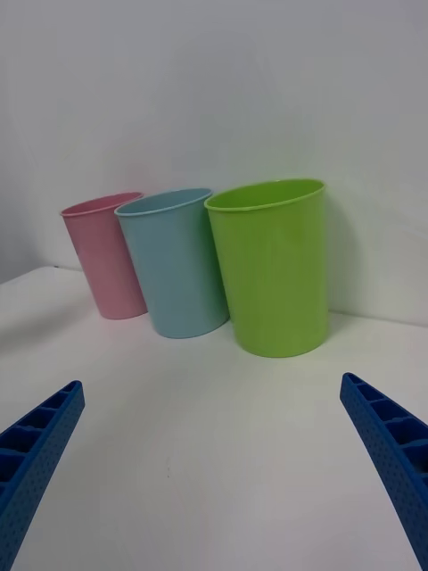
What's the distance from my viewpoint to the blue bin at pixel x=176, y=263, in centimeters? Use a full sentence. The photo places the blue bin at pixel x=176, y=263 at a depth of 53.6 cm.
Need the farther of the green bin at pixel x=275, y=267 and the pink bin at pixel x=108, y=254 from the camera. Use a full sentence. Of the green bin at pixel x=275, y=267 and the pink bin at pixel x=108, y=254, the more remote from the camera is the pink bin.
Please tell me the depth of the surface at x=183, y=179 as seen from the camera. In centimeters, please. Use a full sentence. The estimated depth of the surface at x=183, y=179 from the camera is 65.2 cm.
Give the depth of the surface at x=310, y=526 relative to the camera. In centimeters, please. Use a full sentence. The depth of the surface at x=310, y=526 is 29.1 cm.
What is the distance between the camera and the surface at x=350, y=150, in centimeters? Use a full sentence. From the lens, the surface at x=350, y=150 is about 46.3 cm away.
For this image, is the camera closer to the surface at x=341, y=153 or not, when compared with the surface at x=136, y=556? No
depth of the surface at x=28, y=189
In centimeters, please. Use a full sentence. From where the picture was taken, the surface at x=28, y=189 is about 98.3 cm away.
